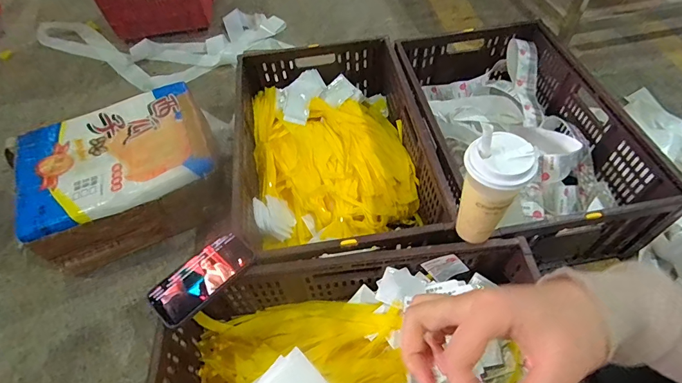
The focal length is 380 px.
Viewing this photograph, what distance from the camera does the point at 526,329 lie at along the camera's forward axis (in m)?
0.217

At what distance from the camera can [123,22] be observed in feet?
4.542

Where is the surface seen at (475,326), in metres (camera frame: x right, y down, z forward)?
(0.079, 0.079, 0.225)

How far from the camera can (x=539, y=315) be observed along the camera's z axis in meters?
0.219

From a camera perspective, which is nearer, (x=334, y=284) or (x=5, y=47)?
(x=334, y=284)

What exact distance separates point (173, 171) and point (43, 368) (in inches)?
18.35

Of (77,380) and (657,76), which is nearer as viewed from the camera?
(77,380)

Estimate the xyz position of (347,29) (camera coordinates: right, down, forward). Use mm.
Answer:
(26, -618, 1457)

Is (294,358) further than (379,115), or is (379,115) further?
(379,115)

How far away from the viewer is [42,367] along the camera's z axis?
2.524 ft

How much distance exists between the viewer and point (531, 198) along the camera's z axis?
0.852 m

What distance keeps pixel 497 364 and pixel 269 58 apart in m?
0.957

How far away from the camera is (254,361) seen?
689 mm

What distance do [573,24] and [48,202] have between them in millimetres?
1415

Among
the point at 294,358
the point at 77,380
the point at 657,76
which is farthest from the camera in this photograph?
the point at 657,76

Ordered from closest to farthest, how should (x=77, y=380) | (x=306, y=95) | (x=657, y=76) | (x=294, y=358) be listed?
(x=294, y=358), (x=77, y=380), (x=306, y=95), (x=657, y=76)

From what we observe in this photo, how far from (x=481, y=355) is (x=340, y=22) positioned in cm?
147.9

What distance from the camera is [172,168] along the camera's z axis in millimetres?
825

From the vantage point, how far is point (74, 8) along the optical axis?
1.635 metres

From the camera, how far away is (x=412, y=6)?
1.489 meters

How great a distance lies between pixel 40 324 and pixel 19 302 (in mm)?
97

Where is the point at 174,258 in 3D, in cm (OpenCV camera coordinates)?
(-39.8, 16.0, 91.4)

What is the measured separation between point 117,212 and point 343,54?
66.5 cm
